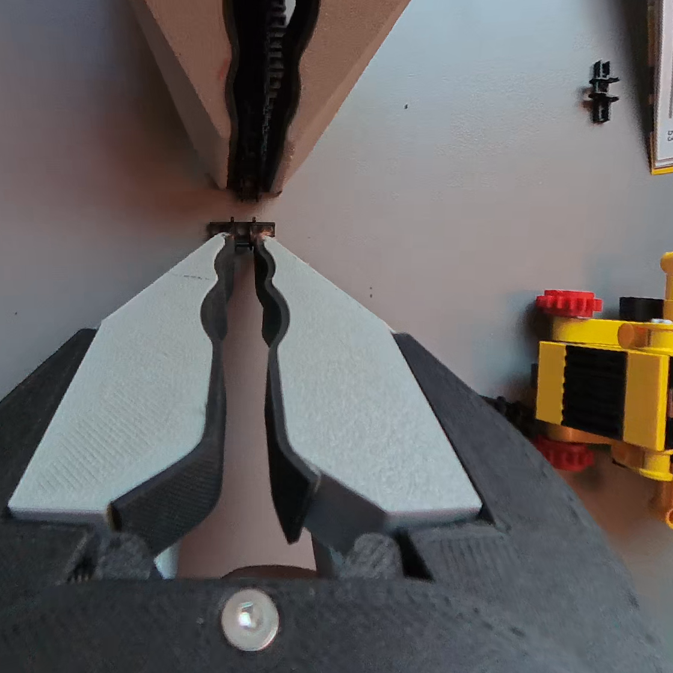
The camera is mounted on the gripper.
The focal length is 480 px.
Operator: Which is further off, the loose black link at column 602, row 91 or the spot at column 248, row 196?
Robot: The loose black link at column 602, row 91
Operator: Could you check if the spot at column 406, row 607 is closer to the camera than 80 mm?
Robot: Yes
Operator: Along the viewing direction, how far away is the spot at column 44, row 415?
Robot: About 7 cm
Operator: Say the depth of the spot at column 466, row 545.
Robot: About 7 cm
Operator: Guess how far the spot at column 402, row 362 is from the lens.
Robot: About 9 cm
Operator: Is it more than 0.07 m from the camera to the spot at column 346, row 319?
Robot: Yes
